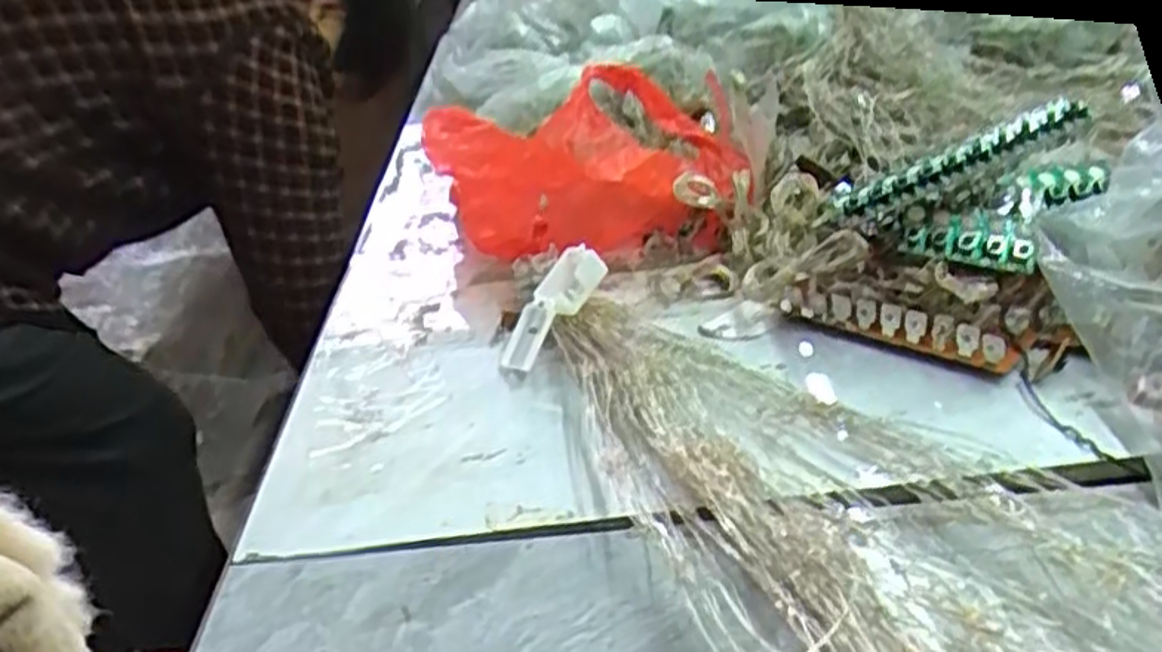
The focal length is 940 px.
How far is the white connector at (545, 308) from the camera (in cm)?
37.0
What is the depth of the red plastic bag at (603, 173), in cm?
44.3
